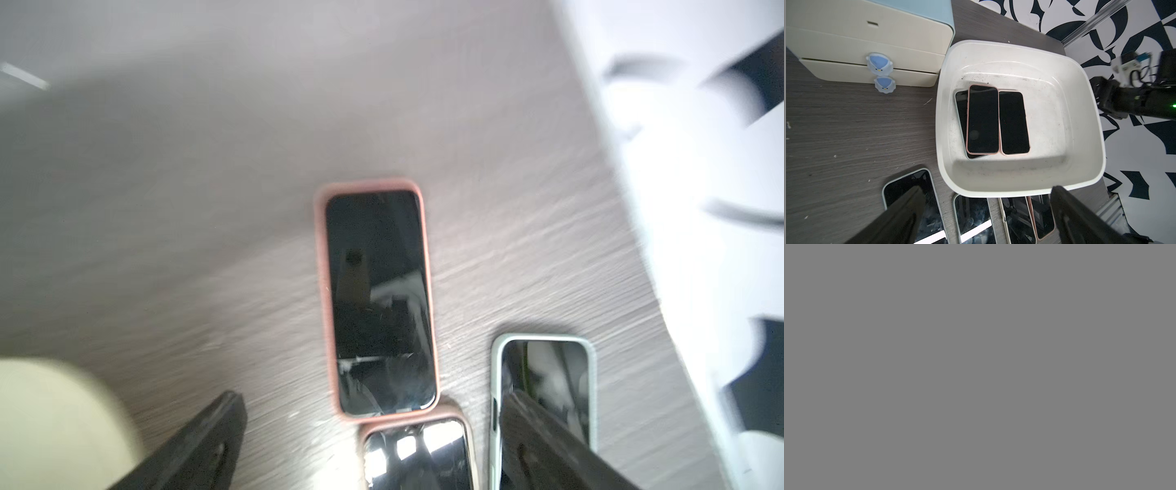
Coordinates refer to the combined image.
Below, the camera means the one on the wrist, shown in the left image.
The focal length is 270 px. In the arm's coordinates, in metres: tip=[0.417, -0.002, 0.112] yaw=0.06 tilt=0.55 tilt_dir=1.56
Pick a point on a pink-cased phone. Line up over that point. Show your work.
Pink-cased phone: at (376, 296)
Going straight down, the gripper lands at: (377, 336)
Gap right in the image ≈ -0.001 m
Gap up in the image ≈ 0.026 m
Image right, in the arm's axes = (cos(yaw), sin(yaw)) = (cos(0.06), sin(0.06)) = (0.998, 0.060)
Image up, in the arm's axes = (-sin(yaw), cos(yaw)) = (-0.060, 0.998)
Move = gap right × image right + gap up × image up = -0.001 × (0.998, 0.060) + 0.026 × (-0.060, 0.998) = (-0.003, 0.026) m
New position = tip + move = (0.417, -0.002) + (-0.003, 0.026) = (0.414, 0.024) m
Distance to move = √((-0.003)² + 0.026²) = 0.026 m
Lined up to begin with (within 0.02 m)? 0.026 ≥ 0.02, so no
